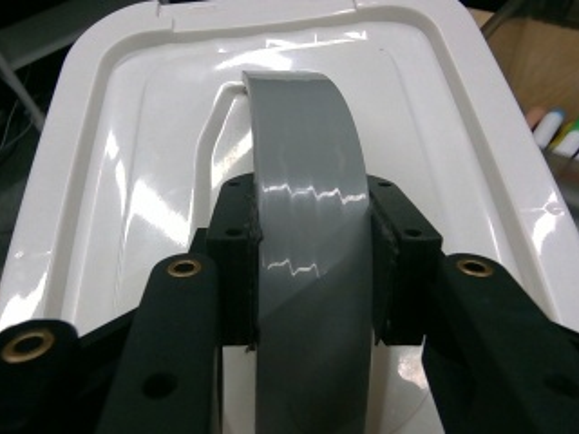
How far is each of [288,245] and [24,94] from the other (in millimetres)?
1942

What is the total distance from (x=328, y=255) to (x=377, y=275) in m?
0.012

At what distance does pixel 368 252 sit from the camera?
0.094 meters

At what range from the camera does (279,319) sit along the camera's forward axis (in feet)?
0.293

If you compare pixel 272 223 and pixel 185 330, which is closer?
pixel 185 330

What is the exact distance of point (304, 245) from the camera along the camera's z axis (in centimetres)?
9.4

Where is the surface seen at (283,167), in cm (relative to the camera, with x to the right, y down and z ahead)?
(-0.2, -1.3, 10.2)

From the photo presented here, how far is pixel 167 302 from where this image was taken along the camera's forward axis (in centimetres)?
6.5

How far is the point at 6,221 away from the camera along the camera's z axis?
4.480ft

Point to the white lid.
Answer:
(120, 181)

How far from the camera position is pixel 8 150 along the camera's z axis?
1642 mm

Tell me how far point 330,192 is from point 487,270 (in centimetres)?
3.9

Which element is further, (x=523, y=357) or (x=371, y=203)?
(x=371, y=203)

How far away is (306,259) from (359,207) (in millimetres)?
19

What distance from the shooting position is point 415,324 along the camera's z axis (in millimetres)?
85

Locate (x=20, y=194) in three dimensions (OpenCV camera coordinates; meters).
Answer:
(-1.020, -0.086, 1.453)

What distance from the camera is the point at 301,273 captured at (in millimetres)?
92
